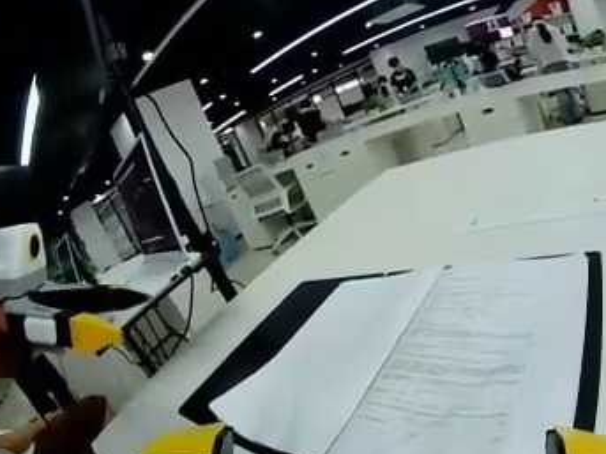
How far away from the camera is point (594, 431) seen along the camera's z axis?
0.162 m

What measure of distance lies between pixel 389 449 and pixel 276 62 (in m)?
6.196

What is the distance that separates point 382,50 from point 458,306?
6362 mm

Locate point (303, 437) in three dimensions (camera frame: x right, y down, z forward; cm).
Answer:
(-0.7, 18.7, 29.9)

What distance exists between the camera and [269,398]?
1.252ft

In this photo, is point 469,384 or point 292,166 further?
point 292,166

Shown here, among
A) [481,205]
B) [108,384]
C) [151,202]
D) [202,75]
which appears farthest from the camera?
[202,75]

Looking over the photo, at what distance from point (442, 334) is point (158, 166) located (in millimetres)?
588

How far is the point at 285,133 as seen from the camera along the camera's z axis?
213.50 inches

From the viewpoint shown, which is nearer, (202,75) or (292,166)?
(292,166)

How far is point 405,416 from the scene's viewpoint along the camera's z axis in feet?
0.866

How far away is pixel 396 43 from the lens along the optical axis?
225.91 inches

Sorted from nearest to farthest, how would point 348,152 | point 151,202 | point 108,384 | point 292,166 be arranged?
point 151,202 → point 108,384 → point 348,152 → point 292,166

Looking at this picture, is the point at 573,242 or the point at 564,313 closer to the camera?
the point at 564,313

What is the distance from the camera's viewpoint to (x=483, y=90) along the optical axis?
111.31 inches

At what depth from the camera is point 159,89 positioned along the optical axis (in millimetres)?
4756

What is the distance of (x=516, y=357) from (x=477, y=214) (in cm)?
37.4

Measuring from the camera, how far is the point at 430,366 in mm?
303

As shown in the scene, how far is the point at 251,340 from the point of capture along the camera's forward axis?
0.558 metres

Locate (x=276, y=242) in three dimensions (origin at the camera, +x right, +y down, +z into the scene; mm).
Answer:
(-268, 155, 3761)

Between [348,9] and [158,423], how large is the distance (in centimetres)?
558.1

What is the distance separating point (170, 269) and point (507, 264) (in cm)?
57.2

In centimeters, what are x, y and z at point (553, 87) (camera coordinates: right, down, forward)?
(148.4, -93.5, 182.6)
